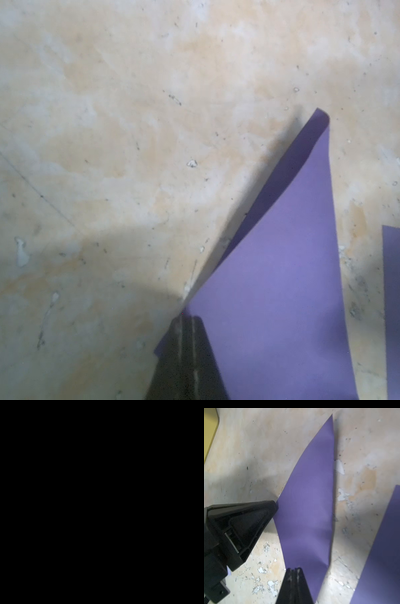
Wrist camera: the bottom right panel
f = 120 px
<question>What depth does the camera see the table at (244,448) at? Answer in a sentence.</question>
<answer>The table at (244,448) is at a depth of 23.6 cm.</answer>
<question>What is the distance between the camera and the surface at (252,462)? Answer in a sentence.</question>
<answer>The camera sees the surface at (252,462) at a depth of 21.6 cm.</answer>
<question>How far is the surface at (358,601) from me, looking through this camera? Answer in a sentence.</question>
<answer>The range from the camera to the surface at (358,601) is 11.4 cm.</answer>
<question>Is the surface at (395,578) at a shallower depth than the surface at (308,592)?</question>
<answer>Nope.</answer>
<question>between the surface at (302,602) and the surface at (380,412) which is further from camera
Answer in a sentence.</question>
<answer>Of the pair the surface at (302,602) and the surface at (380,412), the one farther out is the surface at (380,412).</answer>
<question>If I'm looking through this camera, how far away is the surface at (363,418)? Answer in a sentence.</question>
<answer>Relative to the camera, the surface at (363,418) sits at a depth of 11.6 cm.</answer>
